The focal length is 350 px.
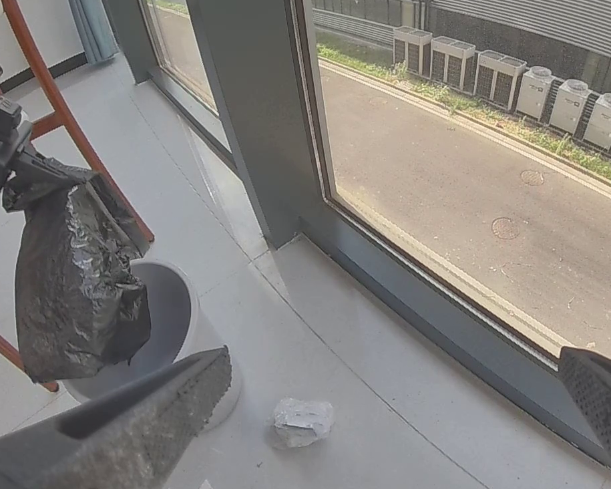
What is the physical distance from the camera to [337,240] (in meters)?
0.69

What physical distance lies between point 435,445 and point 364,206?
44.5 centimetres

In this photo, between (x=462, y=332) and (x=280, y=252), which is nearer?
(x=462, y=332)

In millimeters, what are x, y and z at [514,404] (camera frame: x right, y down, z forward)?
(314, 269, 470)

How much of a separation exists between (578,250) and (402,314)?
0.33 metres

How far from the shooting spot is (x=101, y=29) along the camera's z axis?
5.870ft

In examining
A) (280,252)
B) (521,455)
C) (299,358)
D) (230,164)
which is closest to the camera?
(521,455)

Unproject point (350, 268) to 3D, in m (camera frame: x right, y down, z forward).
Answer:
(0.086, 0.048, 0.684)

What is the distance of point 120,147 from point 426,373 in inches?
48.40

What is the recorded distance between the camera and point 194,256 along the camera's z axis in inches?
31.91

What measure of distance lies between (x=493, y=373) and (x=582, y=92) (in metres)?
0.42

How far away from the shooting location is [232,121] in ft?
1.82

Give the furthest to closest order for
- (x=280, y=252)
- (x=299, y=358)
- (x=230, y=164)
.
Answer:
(x=230, y=164), (x=280, y=252), (x=299, y=358)

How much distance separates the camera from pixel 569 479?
1.233ft

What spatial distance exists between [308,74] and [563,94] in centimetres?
42.5

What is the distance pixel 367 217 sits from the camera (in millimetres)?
691

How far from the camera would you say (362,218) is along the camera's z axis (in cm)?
70.1

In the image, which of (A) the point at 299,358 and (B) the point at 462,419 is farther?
(A) the point at 299,358

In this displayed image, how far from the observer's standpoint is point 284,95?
0.58m

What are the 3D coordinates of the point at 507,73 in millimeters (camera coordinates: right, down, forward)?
(201, -172, 283)

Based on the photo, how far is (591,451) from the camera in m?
0.38

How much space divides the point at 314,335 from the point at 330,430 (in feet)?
0.56
